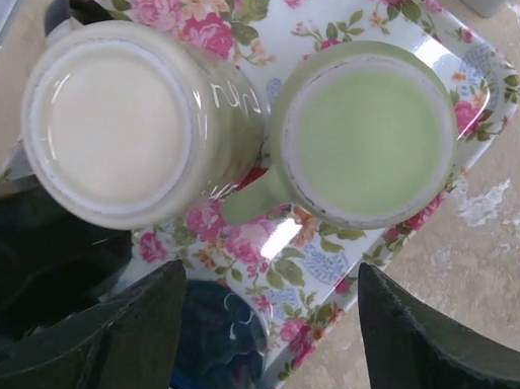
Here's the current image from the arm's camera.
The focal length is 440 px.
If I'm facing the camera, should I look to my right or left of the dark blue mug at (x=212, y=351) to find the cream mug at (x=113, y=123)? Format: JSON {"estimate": "right"}
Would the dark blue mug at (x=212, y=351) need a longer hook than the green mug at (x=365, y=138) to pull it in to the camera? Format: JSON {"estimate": "yes"}
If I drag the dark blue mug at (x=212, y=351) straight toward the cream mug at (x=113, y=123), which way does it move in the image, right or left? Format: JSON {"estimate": "left"}
